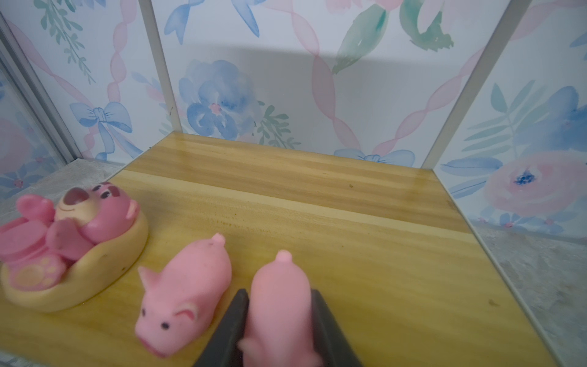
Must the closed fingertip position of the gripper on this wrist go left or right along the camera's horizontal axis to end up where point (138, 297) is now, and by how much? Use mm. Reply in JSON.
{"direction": "left", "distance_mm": 74}

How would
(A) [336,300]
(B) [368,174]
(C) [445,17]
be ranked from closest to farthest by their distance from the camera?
1. (A) [336,300]
2. (B) [368,174]
3. (C) [445,17]

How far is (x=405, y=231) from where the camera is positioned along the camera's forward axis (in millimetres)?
149

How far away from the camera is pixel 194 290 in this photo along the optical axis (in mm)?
89

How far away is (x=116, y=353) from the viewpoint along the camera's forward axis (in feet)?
0.29

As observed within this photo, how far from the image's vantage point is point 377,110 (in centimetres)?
33.9

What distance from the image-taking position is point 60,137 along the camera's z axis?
466 mm

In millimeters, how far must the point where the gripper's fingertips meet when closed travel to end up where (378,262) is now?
70

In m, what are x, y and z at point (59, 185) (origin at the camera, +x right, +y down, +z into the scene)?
(-0.438, 0.003, 0.407)

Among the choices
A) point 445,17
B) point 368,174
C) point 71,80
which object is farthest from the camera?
point 71,80

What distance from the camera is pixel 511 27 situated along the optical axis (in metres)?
0.14

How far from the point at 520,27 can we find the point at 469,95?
7.99 inches

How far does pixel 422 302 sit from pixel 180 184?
0.18m

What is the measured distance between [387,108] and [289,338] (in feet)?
1.16

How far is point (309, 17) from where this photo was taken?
0.29 meters

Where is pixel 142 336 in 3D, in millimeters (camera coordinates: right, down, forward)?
(-55, 57, 82)

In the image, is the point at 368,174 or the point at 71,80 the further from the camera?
the point at 71,80

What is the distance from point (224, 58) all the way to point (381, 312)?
0.37m

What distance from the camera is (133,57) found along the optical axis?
1.181 ft

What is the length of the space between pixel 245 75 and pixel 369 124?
22.3 centimetres

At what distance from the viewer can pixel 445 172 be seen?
37.6cm

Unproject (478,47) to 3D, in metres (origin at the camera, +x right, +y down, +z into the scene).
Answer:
(0.266, -0.170, 0.276)

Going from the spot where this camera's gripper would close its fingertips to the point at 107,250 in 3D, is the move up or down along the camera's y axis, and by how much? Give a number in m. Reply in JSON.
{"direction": "up", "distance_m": 0.019}

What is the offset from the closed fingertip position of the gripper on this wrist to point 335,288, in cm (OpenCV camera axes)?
(3.0, 0.4, 2.0)

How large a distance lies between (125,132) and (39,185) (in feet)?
0.59

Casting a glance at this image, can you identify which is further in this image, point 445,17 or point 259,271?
point 445,17

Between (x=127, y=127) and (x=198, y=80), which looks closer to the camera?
(x=198, y=80)
